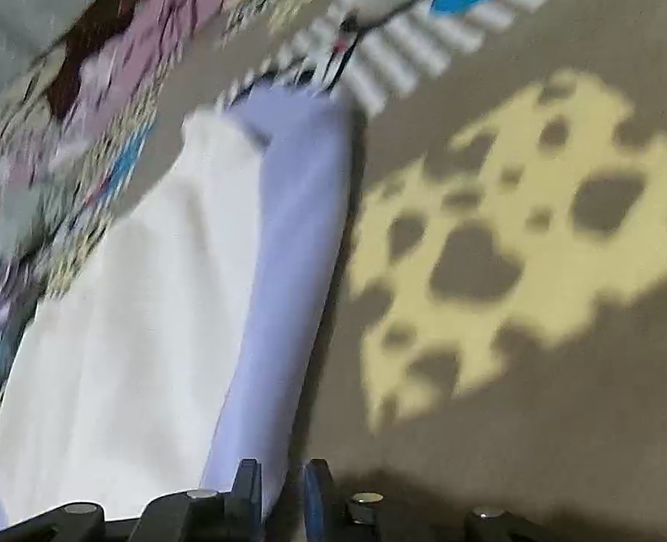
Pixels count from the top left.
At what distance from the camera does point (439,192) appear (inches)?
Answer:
9.6
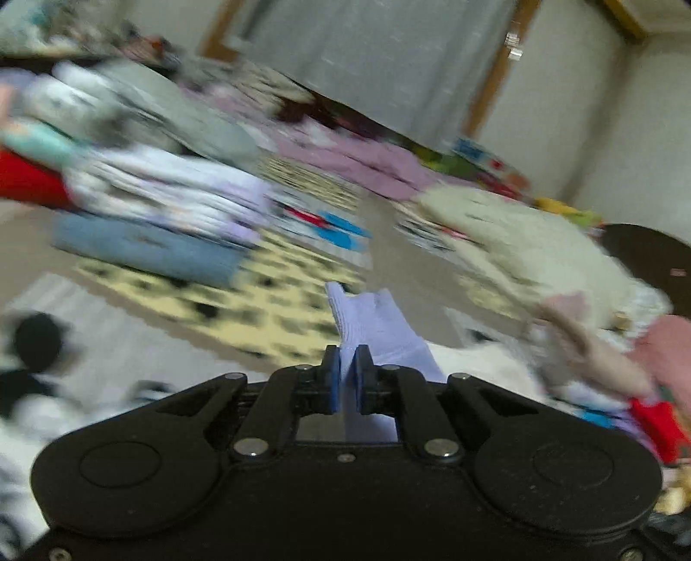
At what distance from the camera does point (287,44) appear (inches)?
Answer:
48.5
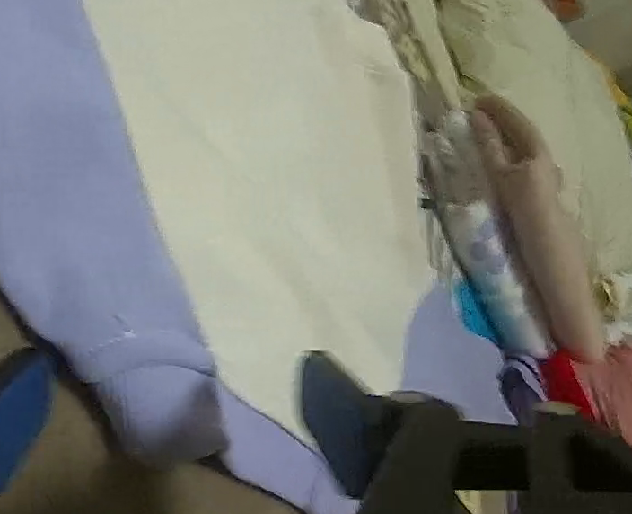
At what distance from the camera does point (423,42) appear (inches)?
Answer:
38.3
